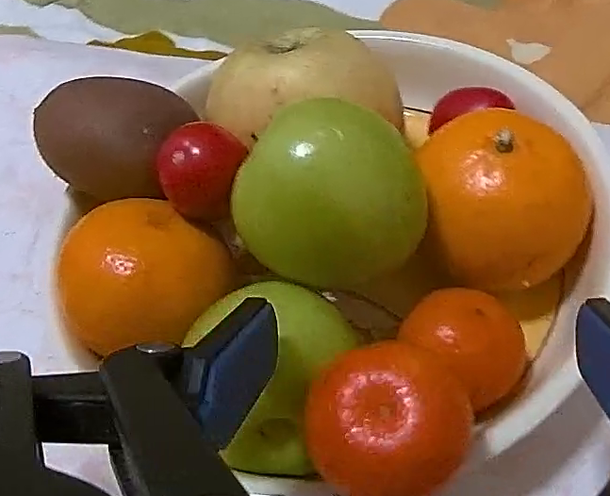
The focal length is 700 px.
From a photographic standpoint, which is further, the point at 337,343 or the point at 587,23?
the point at 587,23

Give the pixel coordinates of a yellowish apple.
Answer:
(303, 85)

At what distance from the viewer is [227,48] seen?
26.07 inches

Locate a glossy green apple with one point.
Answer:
(331,203)

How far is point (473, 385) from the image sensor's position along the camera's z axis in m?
0.189

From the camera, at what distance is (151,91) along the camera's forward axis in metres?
0.240

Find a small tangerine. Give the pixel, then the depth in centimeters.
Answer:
(468, 339), 18.9 centimeters

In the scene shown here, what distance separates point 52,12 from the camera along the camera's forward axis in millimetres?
795

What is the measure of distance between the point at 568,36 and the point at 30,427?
1.970 feet

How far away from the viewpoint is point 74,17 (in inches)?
30.79

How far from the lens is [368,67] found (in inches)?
9.18

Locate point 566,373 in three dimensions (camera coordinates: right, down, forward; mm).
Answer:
(69, 35, 178)

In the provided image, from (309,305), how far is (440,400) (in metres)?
0.046

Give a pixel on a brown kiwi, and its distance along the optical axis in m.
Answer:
(109, 137), 0.229 m

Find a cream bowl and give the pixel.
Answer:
(609,170)

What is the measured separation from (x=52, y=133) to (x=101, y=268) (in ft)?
0.201

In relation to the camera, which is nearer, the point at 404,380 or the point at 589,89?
the point at 404,380

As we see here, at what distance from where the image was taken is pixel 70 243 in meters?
0.222

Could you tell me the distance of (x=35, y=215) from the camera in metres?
0.301

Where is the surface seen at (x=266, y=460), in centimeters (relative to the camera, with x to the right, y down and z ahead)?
(-1.1, 5.7, 18.2)

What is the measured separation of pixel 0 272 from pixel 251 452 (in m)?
0.159

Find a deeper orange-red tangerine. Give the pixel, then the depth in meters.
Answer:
(387, 424), 0.153 meters
